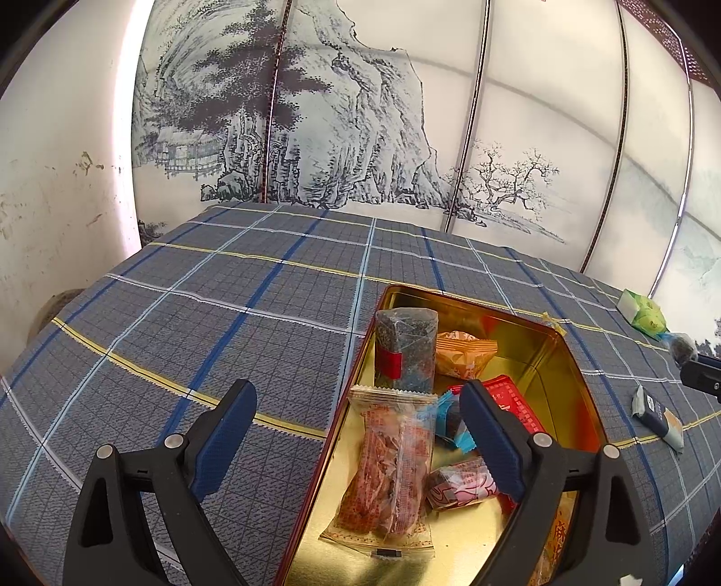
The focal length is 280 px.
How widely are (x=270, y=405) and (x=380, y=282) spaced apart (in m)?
0.21

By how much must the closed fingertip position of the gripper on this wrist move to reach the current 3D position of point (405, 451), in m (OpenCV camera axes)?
(0.025, 0.043, 0.004)

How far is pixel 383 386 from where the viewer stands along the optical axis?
18.3 centimetres

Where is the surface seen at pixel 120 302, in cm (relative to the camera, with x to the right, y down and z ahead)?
(-26.6, -0.5, 22.5)

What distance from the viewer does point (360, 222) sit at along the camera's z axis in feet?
1.77

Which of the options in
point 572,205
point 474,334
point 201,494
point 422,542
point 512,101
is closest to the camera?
point 201,494

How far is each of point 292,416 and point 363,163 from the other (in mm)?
622

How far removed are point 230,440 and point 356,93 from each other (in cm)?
70.3

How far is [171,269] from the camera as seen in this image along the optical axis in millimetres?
298

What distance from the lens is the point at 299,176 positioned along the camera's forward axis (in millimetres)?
639

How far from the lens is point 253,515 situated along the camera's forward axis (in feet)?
0.36

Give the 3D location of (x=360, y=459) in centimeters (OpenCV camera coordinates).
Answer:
(0.1, 7.8, 12.7)

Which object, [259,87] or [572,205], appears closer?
[259,87]

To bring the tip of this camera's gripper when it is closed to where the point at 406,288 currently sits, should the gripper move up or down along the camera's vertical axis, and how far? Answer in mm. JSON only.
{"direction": "up", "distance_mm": 50}

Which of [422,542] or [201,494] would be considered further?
[422,542]

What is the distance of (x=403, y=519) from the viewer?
10.6 cm

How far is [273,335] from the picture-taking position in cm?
23.3

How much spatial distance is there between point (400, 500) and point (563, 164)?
2.788 ft

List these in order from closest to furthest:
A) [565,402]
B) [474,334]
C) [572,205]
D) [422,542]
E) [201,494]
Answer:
[201,494] < [422,542] < [565,402] < [474,334] < [572,205]

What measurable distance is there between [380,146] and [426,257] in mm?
355

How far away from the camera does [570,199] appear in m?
0.58

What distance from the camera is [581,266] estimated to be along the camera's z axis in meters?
0.68

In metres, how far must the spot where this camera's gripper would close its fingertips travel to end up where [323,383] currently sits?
0.07

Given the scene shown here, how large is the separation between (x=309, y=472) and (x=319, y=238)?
14.25 inches

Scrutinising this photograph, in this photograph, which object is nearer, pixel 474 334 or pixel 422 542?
pixel 422 542

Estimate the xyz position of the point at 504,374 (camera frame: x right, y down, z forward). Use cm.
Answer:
(12.8, 6.0, 21.6)

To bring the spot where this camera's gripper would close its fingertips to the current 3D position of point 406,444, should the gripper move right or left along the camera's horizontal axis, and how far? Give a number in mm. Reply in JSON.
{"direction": "right", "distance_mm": 27}
